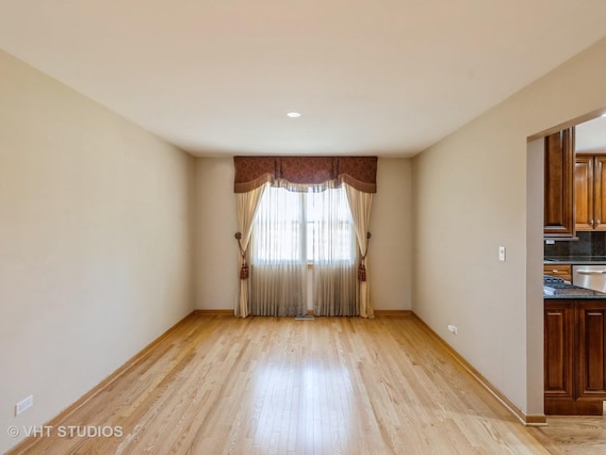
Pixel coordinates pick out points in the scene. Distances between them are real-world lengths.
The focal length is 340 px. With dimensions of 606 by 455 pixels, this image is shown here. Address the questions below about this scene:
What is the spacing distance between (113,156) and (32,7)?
178cm

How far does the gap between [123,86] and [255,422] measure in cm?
274

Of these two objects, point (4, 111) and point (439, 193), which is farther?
point (439, 193)

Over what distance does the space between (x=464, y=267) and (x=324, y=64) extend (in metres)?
2.54

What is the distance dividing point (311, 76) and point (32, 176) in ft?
6.64

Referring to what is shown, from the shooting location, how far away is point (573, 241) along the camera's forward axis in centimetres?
500

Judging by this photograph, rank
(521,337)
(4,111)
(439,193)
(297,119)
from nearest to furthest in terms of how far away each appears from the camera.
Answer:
(4,111), (521,337), (297,119), (439,193)

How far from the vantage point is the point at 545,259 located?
4.73m

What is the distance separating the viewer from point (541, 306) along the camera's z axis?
2.49 m

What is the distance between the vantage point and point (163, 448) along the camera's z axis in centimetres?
228

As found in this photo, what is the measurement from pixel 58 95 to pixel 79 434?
247 centimetres

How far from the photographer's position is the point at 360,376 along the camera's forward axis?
10.9 feet

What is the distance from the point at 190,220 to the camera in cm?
534

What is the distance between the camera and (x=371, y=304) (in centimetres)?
534

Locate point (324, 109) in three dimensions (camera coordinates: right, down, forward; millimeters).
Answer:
(195, -1066, 3062)

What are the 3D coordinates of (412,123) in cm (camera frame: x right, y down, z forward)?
(113, -107, 347)

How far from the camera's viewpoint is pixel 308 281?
18.0 feet

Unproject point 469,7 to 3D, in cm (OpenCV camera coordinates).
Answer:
(79, -105, 160)

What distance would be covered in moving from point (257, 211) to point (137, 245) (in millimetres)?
1995

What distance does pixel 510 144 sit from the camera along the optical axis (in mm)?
2689

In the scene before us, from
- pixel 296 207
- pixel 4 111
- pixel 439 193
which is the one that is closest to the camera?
pixel 4 111

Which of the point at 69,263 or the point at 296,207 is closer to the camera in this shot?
the point at 69,263

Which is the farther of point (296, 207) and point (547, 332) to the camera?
point (296, 207)
